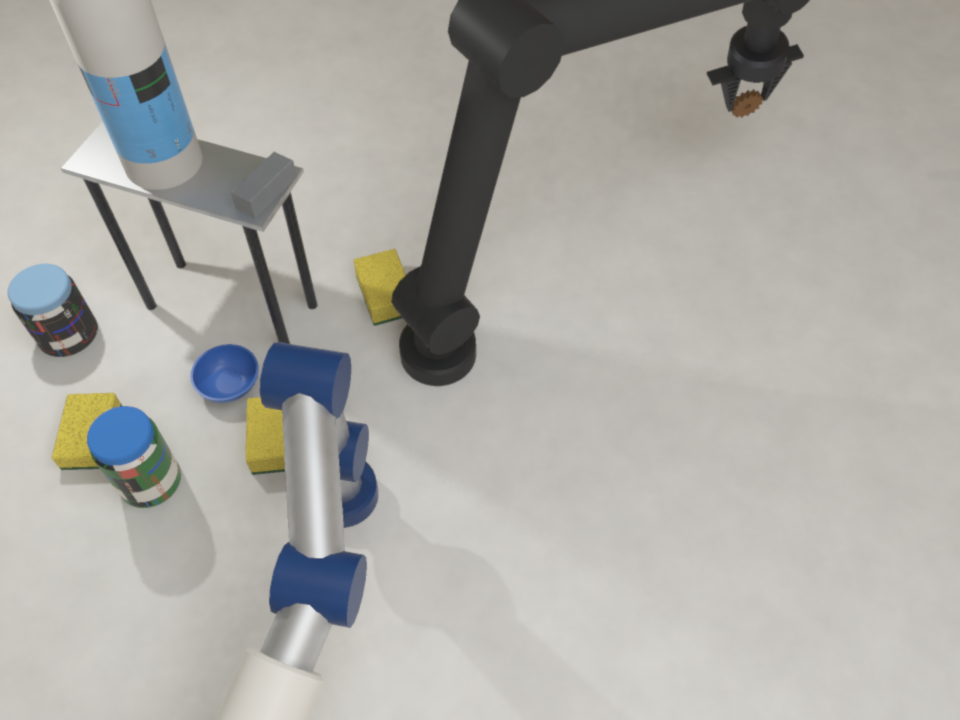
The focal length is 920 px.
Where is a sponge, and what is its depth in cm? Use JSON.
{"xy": [379, 283], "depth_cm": 124.2}
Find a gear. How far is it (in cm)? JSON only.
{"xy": [747, 103], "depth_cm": 123.9}
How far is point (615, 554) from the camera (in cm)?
106.7
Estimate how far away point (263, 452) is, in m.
1.10
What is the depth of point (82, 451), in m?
1.11
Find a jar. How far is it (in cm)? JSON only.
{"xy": [134, 456], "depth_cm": 100.6}
